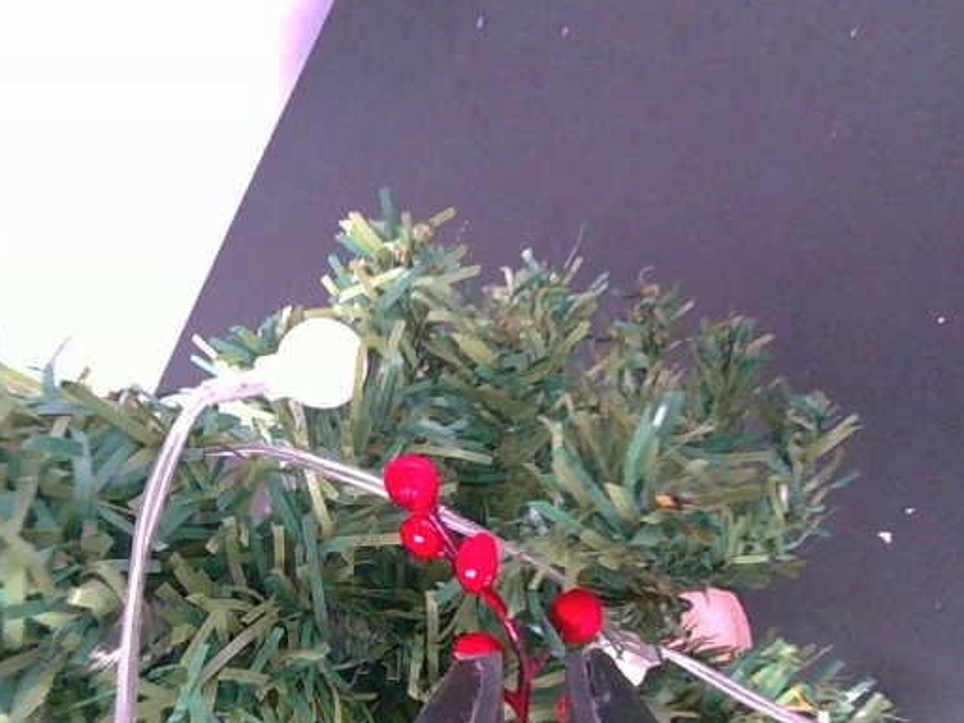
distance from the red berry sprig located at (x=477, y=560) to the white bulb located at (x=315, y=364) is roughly 4.6 cm
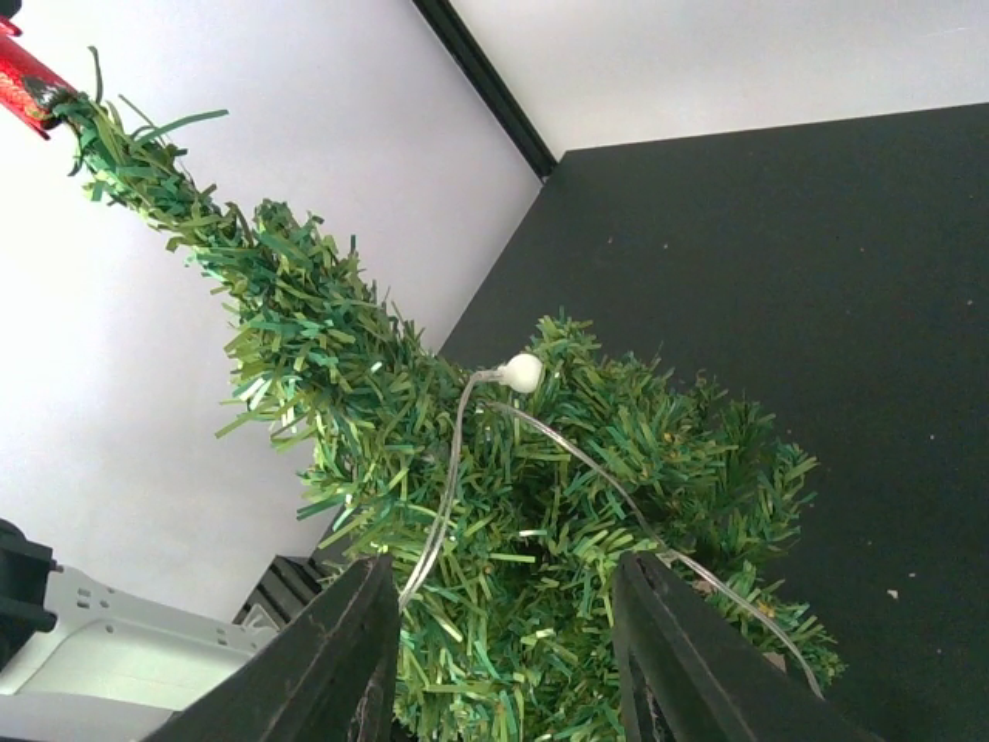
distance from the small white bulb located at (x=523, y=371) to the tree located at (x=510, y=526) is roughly 5.9 cm
